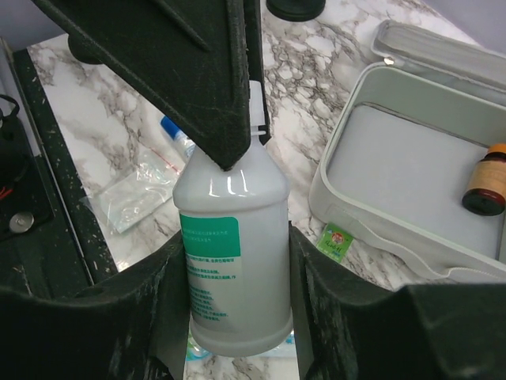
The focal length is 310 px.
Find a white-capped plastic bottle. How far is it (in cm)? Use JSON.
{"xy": [232, 210], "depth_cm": 10.6}
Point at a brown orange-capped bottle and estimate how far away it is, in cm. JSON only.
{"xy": [484, 198], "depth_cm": 37.8}
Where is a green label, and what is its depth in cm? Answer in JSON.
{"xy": [211, 237], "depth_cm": 10.9}
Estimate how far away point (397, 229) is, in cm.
32.5
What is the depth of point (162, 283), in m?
0.089
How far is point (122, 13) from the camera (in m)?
0.091
